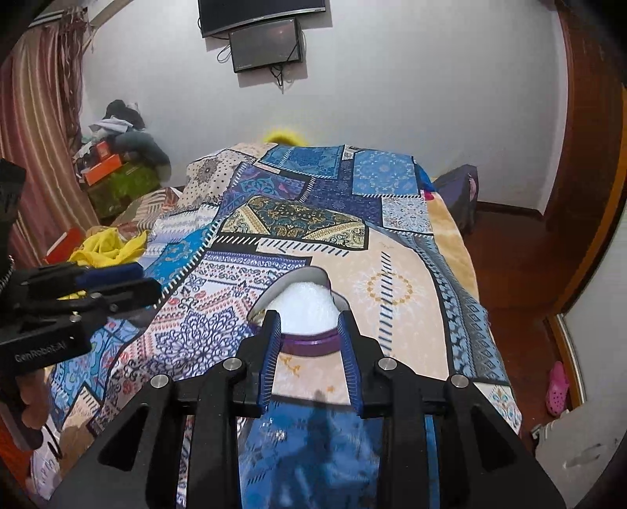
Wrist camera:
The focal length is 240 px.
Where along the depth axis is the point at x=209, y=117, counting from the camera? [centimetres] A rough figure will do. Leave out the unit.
129
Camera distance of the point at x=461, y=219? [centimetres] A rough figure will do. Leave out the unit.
114
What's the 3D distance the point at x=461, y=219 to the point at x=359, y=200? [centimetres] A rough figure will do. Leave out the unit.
89
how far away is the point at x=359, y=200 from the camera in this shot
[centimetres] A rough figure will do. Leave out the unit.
62
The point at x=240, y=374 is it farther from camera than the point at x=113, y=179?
no
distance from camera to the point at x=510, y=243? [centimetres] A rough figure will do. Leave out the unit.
116
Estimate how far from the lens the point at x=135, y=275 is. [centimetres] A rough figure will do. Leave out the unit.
15
